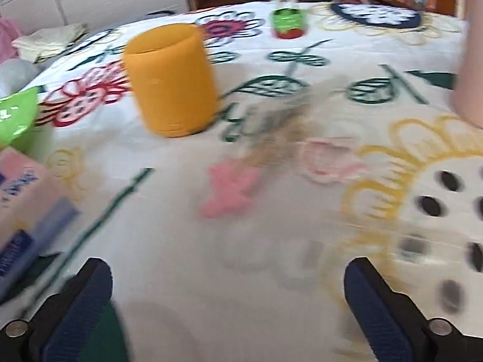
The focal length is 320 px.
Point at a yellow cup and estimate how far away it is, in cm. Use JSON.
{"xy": [165, 61], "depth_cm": 21.9}
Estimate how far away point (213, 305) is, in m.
0.160
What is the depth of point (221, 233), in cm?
19.3
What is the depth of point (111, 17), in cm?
317.2
